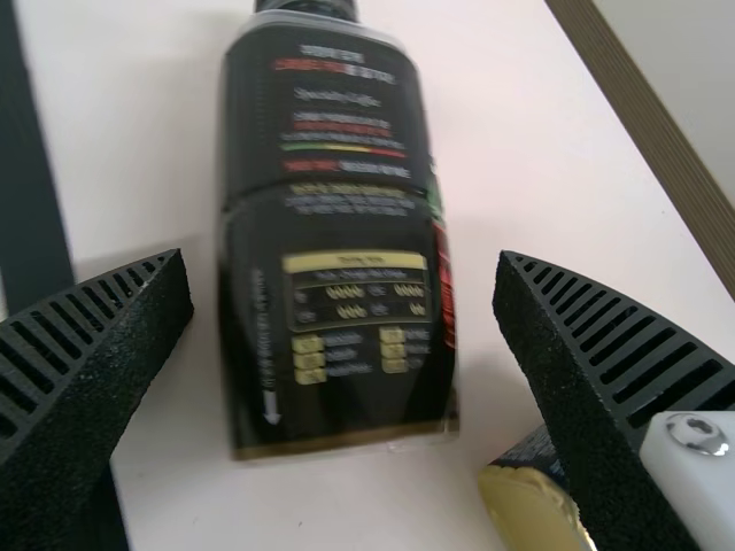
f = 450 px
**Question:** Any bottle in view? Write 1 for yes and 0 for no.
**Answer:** 1

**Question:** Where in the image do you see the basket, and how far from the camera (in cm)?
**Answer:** No basket visible.

